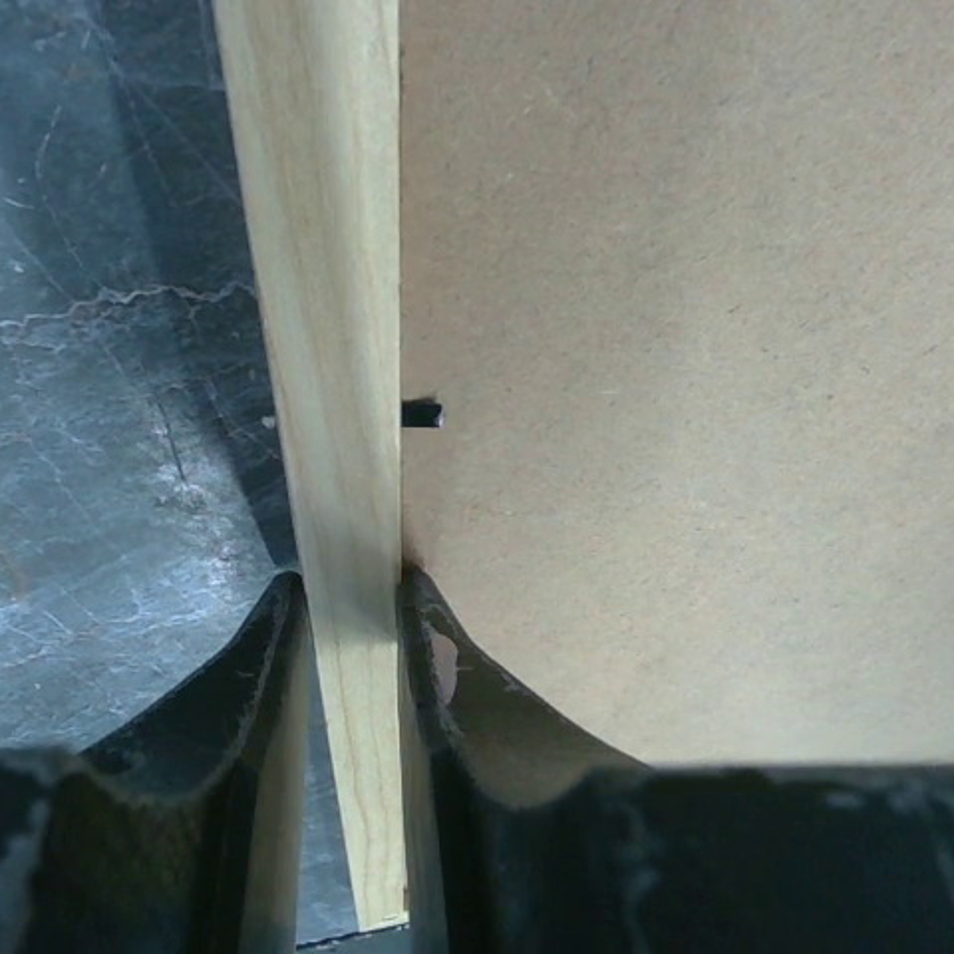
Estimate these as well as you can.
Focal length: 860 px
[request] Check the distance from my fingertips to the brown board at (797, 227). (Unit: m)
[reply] 0.087 m
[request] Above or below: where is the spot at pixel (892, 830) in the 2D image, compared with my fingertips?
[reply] below
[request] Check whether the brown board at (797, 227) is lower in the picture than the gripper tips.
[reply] no
